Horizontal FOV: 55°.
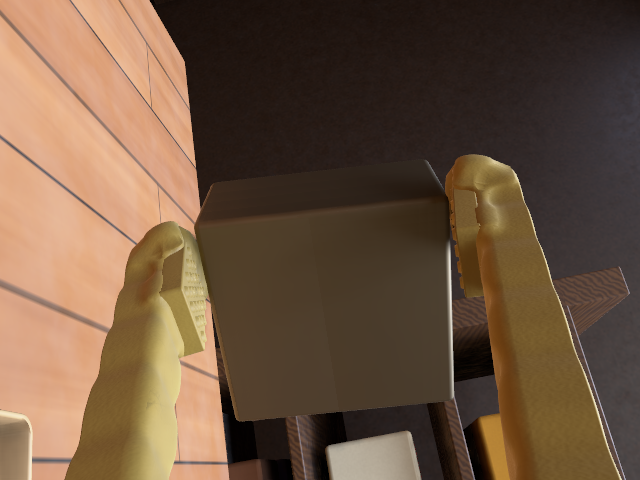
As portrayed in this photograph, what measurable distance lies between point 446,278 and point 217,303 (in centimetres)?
6.6

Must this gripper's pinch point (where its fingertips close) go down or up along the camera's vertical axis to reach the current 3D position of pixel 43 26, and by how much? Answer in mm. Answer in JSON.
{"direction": "up", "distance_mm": 152}

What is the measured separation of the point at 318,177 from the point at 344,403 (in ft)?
0.233

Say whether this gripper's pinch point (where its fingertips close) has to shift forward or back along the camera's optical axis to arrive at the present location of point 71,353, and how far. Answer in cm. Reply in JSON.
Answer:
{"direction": "forward", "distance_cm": 20.9}

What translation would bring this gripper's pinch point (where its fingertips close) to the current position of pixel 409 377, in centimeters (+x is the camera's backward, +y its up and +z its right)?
(-1.3, -4.5, 2.7)

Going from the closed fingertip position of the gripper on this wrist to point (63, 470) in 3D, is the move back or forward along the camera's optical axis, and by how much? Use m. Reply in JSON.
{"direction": "forward", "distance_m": 0.173}

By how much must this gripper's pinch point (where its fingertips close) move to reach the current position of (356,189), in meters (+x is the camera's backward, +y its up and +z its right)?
(-0.001, 0.012, 0.010)

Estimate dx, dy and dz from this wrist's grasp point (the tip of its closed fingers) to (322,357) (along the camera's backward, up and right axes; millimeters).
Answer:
(-10, -38, 0)

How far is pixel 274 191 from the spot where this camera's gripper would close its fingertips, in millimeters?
20

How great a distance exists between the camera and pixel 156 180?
0.616 m

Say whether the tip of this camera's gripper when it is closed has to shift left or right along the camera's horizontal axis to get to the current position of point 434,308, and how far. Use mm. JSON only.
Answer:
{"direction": "right", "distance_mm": 32}

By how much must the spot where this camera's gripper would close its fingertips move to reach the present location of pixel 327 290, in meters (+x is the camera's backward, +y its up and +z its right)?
(0.000, -0.017, 0.001)

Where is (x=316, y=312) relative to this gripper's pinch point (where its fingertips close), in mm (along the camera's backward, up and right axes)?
(-3, -23, -2)

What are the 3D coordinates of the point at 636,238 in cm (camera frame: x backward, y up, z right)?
(-273.8, 0.7, 142.4)

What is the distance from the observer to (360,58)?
129.76 inches

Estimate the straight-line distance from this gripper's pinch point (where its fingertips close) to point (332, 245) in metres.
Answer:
0.008

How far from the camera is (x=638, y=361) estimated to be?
2.558m

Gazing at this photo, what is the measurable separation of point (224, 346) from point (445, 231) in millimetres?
73

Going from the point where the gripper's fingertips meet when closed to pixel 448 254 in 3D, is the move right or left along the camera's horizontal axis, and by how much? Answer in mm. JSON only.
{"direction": "right", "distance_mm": 35}

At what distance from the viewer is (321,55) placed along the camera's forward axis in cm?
334.1
